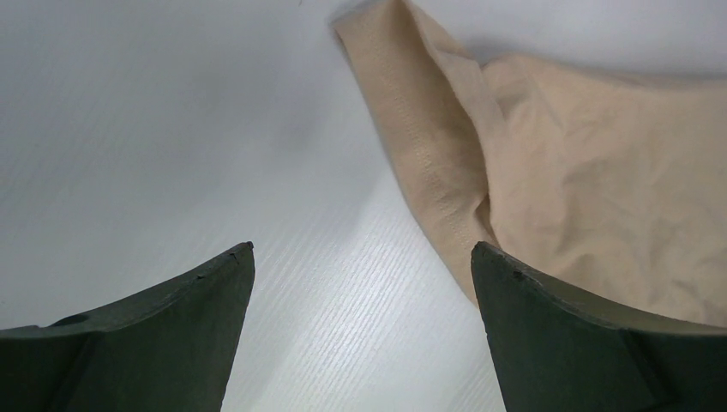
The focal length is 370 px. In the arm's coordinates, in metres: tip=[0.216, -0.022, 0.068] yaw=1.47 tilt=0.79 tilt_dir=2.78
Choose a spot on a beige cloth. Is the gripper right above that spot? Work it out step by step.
Beige cloth: at (559, 160)
Where the gripper would land: (335, 228)
Gap right in the image ≈ 0.149 m
Gap up in the image ≈ 0.038 m
Image right, in the arm's axes = (cos(yaw), sin(yaw)) = (cos(1.47), sin(1.47)) = (0.101, 0.995)
Image up, in the arm's axes = (-sin(yaw), cos(yaw)) = (-0.995, 0.101)
Move = gap right * image right + gap up * image up = 0.149 * (0.101, 0.995) + 0.038 * (-0.995, 0.101) = (-0.023, 0.152) m
Target = tip + move = (0.216, -0.022) + (-0.023, 0.152) = (0.193, 0.130) m
Length of the move = sqrt((-0.023)^2 + 0.152^2) = 0.154 m
Lined up (within 0.02 m)? 0.154 >= 0.02, so no
